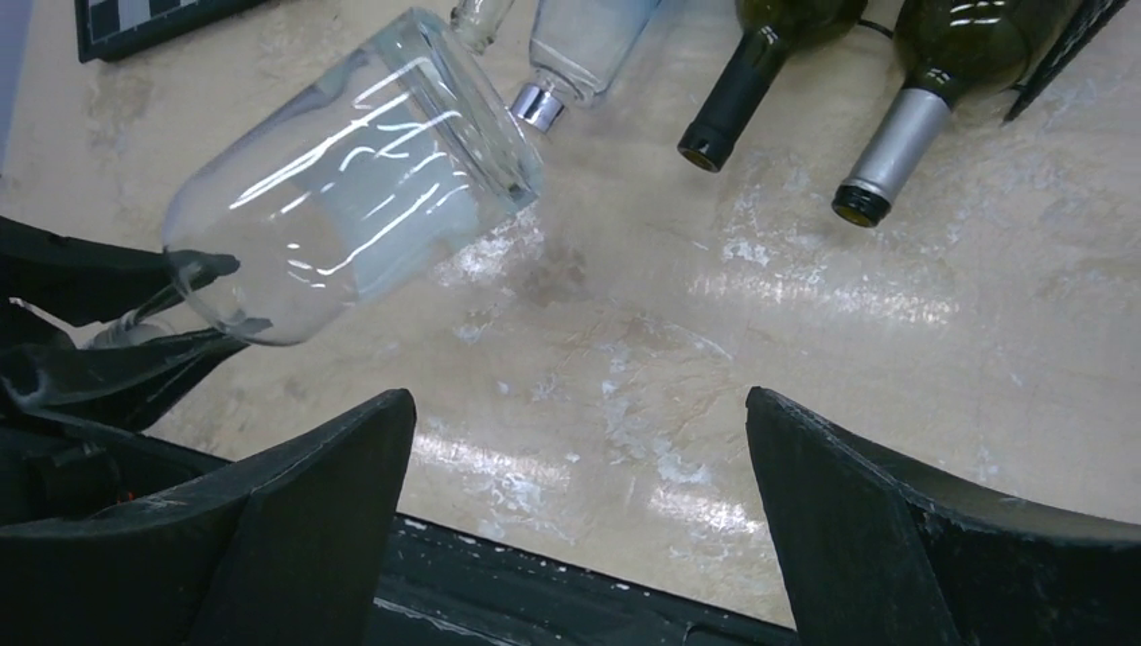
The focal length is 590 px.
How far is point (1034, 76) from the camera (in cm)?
30.6
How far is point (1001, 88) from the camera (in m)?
0.300
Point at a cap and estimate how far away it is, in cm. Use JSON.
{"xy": [536, 106], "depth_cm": 34.6}
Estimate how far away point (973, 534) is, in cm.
6.4
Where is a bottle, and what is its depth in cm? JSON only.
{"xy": [972, 43], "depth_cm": 28.7}
